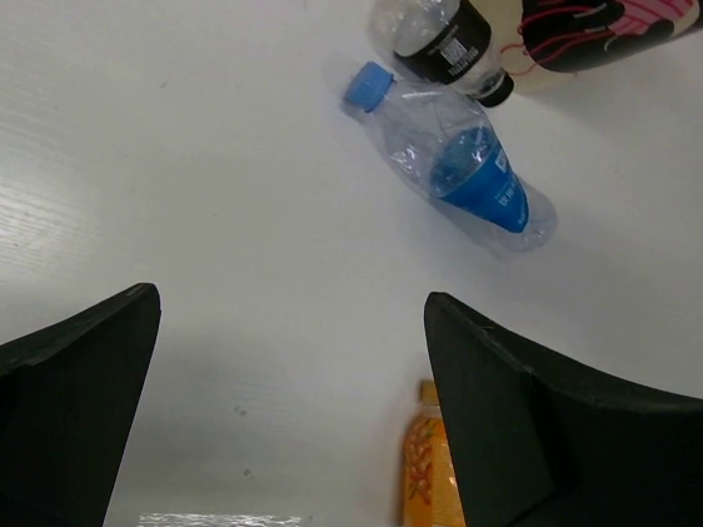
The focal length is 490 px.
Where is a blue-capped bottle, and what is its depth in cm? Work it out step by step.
Location: (443, 147)
Opposite edges: (421, 192), (486, 118)
Span in pixels = sqrt((486 - 421)^2 + (192 - 118)^2) = 98 px
Actual span ≈ 7.5 cm
Depth = focal length * actual span / span in pixels = 490 * 7.5 / 98 = 37.5 cm
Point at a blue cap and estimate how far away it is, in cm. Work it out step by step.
Location: (368, 89)
Opposite edges: (356, 106), (382, 67)
Span in pixels = sqrt((382 - 356)^2 + (106 - 67)^2) = 47 px
Actual span ≈ 3.2 cm
Depth = focal length * actual span / span in pixels = 490 * 3.2 / 47 = 33.4 cm
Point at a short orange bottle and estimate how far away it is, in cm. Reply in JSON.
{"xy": [432, 506], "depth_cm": 33.8}
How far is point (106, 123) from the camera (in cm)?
28.5
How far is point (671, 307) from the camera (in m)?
0.620
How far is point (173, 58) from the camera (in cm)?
30.8
